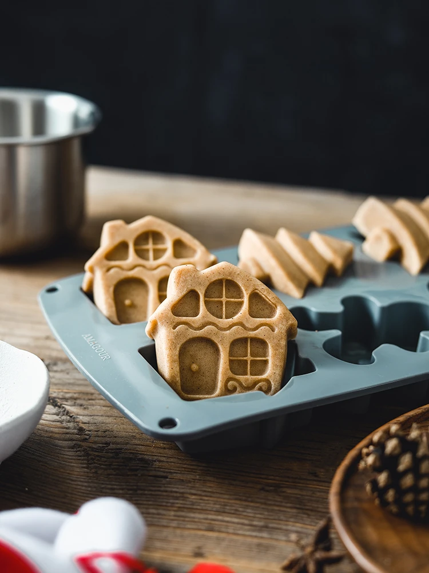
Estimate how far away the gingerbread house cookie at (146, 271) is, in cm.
53.5
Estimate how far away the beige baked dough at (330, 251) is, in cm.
58.4
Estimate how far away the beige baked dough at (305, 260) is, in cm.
57.1
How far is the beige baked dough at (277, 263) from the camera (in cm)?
55.6
